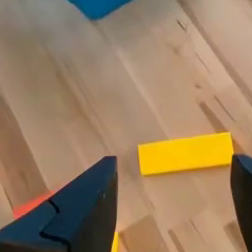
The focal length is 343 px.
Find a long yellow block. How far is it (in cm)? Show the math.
Location: (186, 152)
Opposite edges: (138, 160), (233, 147)
Span in pixels = √((233 − 138)² + (160 − 147)²) = 96 px
Actual span ≈ 9.1 cm
Distance = focal length × actual span / span in pixels = 343 × 9.1 / 96 = 32.5 cm
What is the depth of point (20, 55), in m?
0.404
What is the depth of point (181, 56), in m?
0.368
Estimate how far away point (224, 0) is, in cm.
37.6
